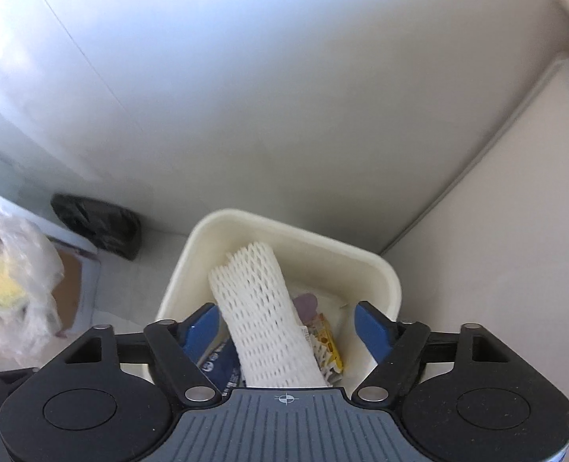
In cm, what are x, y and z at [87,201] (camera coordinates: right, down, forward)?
(-41.3, -6.4, 52.0)

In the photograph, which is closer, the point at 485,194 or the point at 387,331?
the point at 387,331

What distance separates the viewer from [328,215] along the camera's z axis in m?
0.391

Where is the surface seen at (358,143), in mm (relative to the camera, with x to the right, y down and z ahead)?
(62, -74, 237)

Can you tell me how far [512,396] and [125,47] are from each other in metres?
0.268

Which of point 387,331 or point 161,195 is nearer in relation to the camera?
point 387,331

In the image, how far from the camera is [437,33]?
0.117 m

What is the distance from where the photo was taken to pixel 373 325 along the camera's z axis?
0.103m

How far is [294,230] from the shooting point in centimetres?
27.0

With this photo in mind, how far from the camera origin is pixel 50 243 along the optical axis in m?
0.463

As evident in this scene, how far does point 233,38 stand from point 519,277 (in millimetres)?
233

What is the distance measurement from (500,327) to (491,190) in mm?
101

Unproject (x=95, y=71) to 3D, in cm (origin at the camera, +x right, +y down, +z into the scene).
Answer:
(-15.9, -13.6, 18.5)

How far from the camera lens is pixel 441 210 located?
0.275 metres

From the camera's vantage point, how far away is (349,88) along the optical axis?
17.9cm

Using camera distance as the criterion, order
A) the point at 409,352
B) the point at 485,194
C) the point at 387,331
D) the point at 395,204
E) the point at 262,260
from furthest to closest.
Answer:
1. the point at 395,204
2. the point at 262,260
3. the point at 485,194
4. the point at 387,331
5. the point at 409,352

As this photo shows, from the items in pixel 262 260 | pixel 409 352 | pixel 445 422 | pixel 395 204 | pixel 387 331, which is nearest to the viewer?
pixel 445 422

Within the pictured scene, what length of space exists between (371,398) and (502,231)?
0.178m

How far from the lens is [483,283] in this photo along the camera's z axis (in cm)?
18.4

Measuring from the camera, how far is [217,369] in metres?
0.306

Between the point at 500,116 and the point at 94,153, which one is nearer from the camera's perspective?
the point at 500,116

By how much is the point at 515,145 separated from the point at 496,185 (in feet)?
0.118

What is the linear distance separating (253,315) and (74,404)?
0.741 feet
